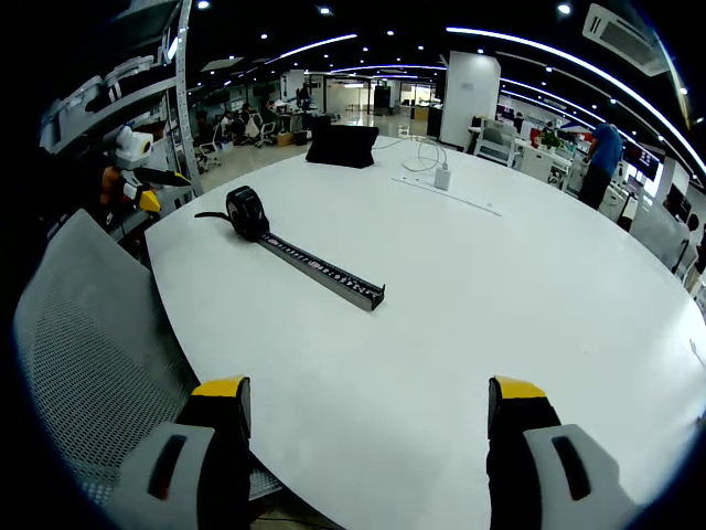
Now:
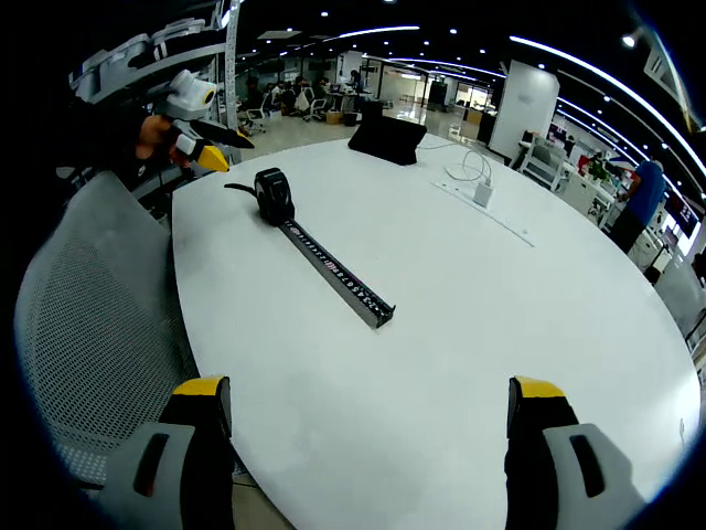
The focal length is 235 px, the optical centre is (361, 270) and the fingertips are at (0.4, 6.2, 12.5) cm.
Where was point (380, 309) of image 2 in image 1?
[371, 292]
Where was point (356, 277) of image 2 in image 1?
[341, 269]
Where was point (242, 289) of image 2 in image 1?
[233, 304]
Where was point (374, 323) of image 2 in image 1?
[368, 306]
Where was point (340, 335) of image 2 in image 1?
[338, 324]
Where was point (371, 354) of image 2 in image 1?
[369, 339]
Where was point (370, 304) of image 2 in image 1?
[360, 290]
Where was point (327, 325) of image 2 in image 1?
[323, 318]
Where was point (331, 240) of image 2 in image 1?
[309, 243]
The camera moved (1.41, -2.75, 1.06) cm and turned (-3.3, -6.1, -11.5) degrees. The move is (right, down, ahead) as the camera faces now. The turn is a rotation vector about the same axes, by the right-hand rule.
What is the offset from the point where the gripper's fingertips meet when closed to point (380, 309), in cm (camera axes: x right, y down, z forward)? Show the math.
Match in image 1: (371, 292)
Lens distortion: small
Corrected for the turn = (371, 292) rotated by (3.3, 6.1, 11.5) degrees = (393, 283)
Parallax in y = 283 - 309 = -26 px
Pixels from centre = 283 - 270 = 13 px
Depth = (focal length * move down - pixels from centre * move ahead) / parallax = (235 * (-2.75) - 13 * 1.06) / (-26) = (-646.25 - 13.78) / (-26) = -660.03 / (-26) = 25.4 cm
Right of the camera = (x - centre x) * depth / focal length = (380 - 361) * 25.4 / 235 = 2.1 cm
Down from the camera = (y - centre y) * depth / focal length = (309 - 270) * 25.4 / 235 = 4.2 cm
From the fingertips = (right, down, depth) - fingertips = (2.1, 4.2, 25.4) - (0.4, 6.2, 12.5) = (1.7, -2.0, 12.9) cm
Would the fingertips close on that exact spot? no
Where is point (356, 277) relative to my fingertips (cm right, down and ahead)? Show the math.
Match in image 1: (341, 269)
Lens distortion: small
Corrected for the turn = (341, 269) rotated by (3.3, 6.1, 11.5) degrees = (368, 254)
Parallax in y = 254 - 277 = -23 px
Pixels from centre = 254 - 270 = -16 px
Depth = (focal length * move down - pixels from centre * move ahead) / parallax = (235 * (-2.75) - (-16) * 1.06) / (-23) = (-646.25 - (-16.96)) / (-23) = -629.29 / (-23) = 27.4 cm
Right of the camera = (x - centre x) * depth / focal length = (356 - 361) * 27.4 / 235 = -0.6 cm
Down from the camera = (y - centre y) * depth / focal length = (277 - 270) * 27.4 / 235 = 0.8 cm
From the fingertips = (right, down, depth) - fingertips = (-0.6, 0.8, 27.4) - (0.4, 6.2, 12.5) = (-1.0, -5.4, 14.9) cm
Would the fingertips close on that exact spot? no
